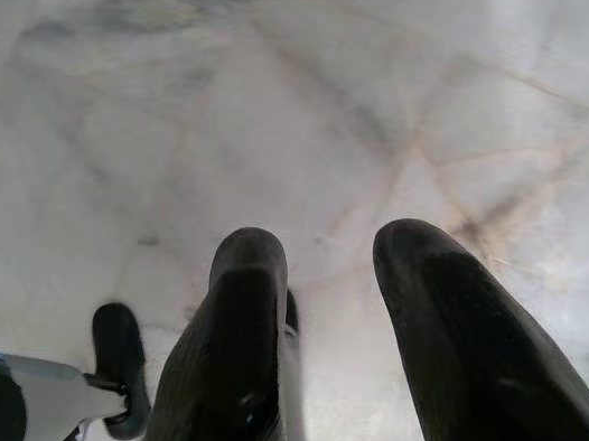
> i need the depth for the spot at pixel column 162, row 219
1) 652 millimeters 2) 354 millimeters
1
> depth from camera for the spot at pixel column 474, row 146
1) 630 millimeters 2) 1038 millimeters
1
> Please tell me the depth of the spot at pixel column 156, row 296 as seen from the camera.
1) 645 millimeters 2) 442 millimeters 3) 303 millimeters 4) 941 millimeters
1
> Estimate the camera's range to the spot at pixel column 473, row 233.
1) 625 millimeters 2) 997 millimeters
1
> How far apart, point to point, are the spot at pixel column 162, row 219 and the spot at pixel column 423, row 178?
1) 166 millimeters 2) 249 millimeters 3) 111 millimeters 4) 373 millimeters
4
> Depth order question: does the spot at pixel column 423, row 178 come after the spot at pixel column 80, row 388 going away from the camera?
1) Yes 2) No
1
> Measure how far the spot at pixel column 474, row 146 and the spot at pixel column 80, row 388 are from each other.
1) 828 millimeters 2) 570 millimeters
2
